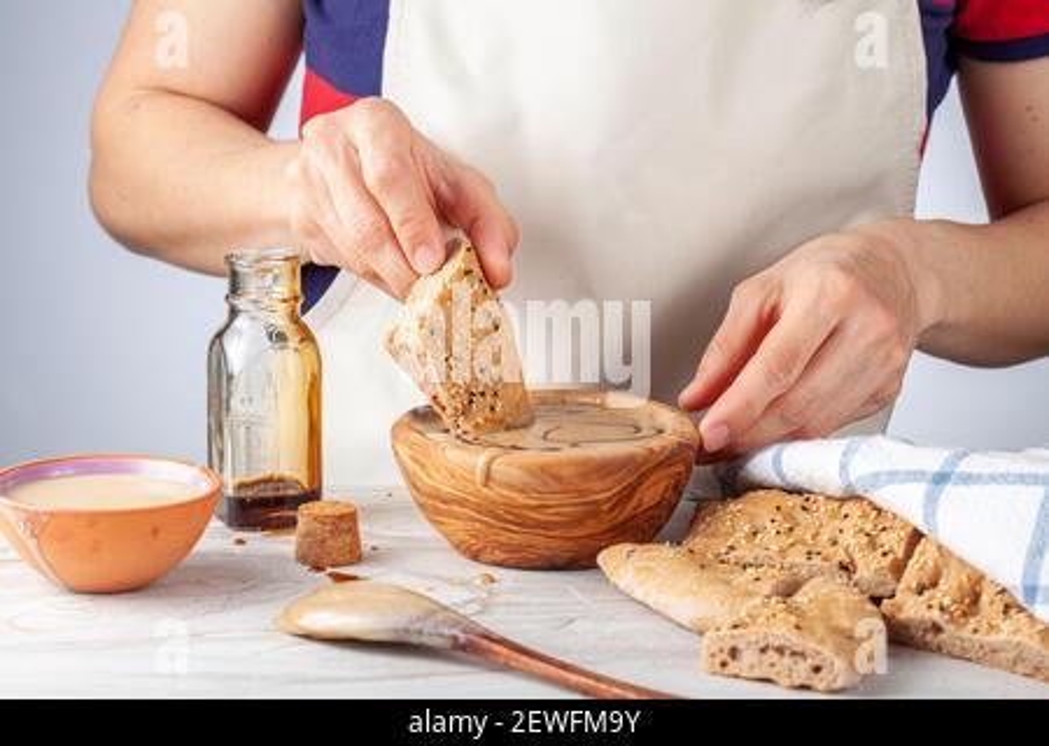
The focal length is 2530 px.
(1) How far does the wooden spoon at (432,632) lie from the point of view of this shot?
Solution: about 103.9 centimetres
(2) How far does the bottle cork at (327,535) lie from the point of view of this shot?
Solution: about 115.3 centimetres
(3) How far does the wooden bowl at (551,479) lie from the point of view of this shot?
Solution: about 111.2 centimetres
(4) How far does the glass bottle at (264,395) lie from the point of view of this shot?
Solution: about 121.5 centimetres
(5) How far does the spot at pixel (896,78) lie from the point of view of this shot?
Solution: about 136.5 centimetres
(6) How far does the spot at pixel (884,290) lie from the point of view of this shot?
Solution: about 125.2 centimetres
